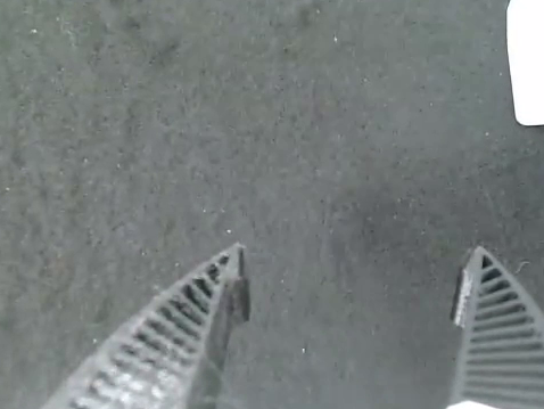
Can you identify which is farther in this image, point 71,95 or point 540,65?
point 71,95

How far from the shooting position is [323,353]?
170mm

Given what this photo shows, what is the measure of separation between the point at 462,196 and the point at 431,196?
1.0 cm

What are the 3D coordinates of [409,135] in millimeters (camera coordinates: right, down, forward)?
(50, -25, 184)

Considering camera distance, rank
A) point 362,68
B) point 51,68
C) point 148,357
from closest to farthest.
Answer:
point 148,357 → point 362,68 → point 51,68

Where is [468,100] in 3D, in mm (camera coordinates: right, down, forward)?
(71, -38, 184)

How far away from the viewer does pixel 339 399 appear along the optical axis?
0.545 ft

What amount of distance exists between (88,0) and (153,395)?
0.614ft

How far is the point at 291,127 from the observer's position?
0.630ft

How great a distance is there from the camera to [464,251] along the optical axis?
0.561 ft

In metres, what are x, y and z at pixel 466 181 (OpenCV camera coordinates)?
(0.067, -0.008, 0.177)

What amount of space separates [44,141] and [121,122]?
3.1cm

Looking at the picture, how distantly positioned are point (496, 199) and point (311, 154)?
0.07 metres

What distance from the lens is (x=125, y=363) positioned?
9.2cm

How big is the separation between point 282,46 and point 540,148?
4.00 inches

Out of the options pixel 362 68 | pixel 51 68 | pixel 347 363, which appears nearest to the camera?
pixel 347 363

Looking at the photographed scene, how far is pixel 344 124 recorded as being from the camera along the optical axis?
0.19 meters

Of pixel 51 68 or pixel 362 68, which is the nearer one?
pixel 362 68

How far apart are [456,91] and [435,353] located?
0.09 metres

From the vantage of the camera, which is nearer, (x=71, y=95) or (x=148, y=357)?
(x=148, y=357)

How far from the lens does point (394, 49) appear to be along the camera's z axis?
0.635 feet

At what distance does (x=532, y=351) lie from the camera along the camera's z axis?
0.303 ft

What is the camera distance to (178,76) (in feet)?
0.67
